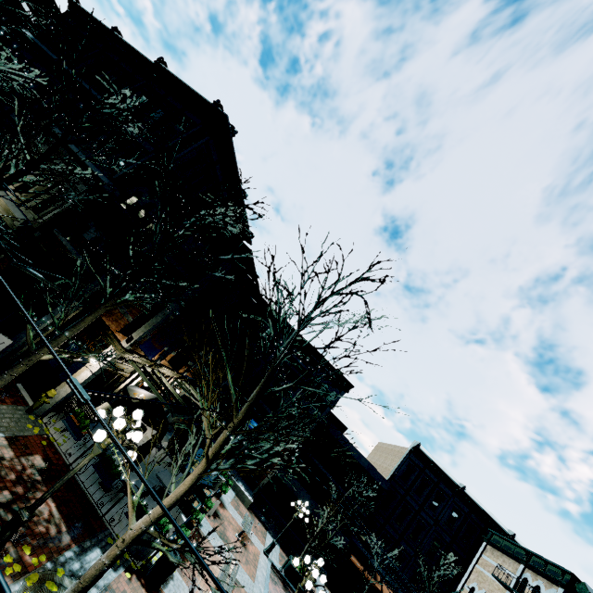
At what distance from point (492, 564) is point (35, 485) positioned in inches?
1137

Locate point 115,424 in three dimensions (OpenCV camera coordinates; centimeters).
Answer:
(-407, 288, 666)

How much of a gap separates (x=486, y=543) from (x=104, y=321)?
31027 millimetres

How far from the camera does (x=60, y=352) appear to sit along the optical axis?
861 centimetres

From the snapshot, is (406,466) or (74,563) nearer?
(74,563)

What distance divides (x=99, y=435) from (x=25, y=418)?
603 cm

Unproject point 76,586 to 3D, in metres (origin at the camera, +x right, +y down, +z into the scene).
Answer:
(-4.56, 6.00, 6.14)

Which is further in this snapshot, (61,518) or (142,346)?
(142,346)

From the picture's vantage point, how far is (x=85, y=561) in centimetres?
772

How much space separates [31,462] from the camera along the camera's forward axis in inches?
344

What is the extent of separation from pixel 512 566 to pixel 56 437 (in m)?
28.4

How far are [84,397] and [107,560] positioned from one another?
6.46 meters

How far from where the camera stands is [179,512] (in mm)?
12633

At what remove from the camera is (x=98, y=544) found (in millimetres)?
8445

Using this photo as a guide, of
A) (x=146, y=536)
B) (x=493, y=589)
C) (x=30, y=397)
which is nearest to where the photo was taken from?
(x=146, y=536)

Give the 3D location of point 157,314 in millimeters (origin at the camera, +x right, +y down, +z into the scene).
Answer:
(-5570, 726, 11922)

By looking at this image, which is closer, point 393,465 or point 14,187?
point 14,187

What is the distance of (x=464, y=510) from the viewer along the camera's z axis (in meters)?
26.8

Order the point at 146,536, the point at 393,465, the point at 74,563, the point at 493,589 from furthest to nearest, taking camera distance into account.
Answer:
the point at 393,465 → the point at 493,589 → the point at 146,536 → the point at 74,563

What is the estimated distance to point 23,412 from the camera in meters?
9.97

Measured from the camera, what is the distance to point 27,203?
13.7 m

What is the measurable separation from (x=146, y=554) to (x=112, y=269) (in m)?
8.64

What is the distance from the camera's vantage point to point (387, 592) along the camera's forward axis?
23.4 m
